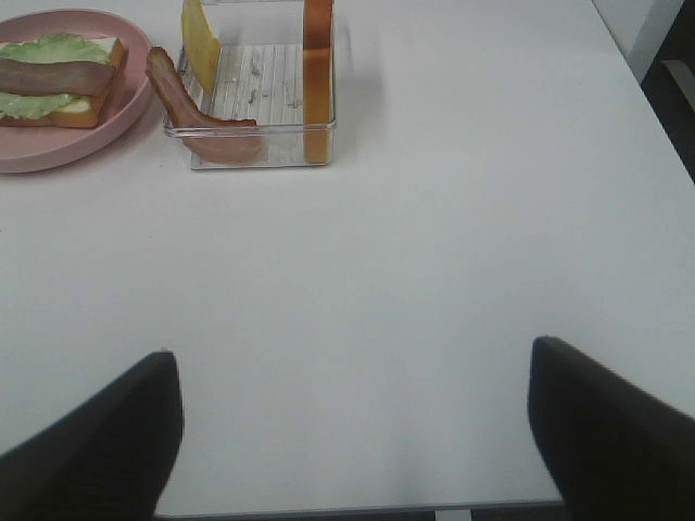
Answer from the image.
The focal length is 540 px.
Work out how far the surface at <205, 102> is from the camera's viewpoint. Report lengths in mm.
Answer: Roughly 496 millimetres
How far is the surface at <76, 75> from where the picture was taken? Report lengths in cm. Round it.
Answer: Roughly 47 centimetres
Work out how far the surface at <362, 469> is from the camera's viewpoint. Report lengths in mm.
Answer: Roughly 318 millimetres
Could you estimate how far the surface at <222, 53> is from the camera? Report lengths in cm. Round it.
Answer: Roughly 55 centimetres
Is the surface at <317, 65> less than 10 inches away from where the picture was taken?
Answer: Nope
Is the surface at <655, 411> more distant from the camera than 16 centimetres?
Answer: Nope
